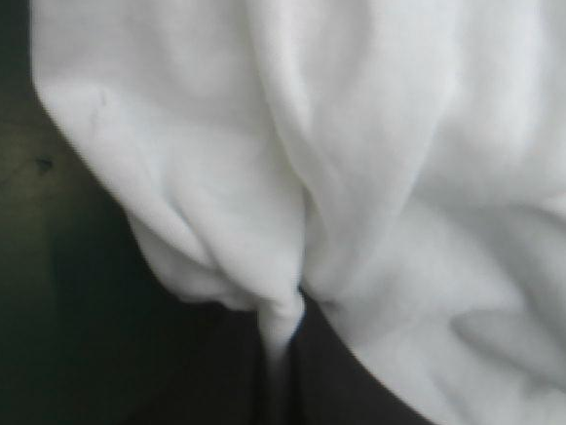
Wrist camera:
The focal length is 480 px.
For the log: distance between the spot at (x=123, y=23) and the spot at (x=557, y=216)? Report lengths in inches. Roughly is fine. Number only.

4

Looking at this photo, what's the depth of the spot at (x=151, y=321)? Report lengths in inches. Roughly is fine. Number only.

5

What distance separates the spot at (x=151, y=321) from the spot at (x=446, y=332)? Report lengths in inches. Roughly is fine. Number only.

3

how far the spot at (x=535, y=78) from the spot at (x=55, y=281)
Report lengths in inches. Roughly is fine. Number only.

4

